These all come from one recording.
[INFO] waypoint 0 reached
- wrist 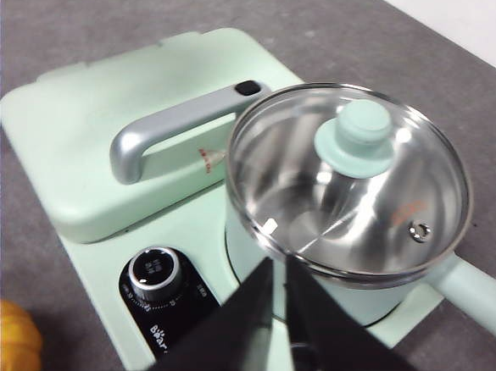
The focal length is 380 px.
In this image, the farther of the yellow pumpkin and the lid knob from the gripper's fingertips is the yellow pumpkin.
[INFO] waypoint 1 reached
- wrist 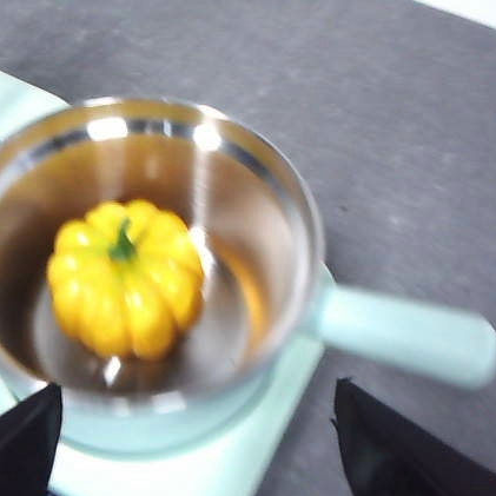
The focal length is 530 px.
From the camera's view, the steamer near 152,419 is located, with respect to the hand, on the left.
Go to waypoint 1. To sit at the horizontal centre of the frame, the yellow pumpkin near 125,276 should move right.
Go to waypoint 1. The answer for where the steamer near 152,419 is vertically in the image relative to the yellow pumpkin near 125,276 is down.
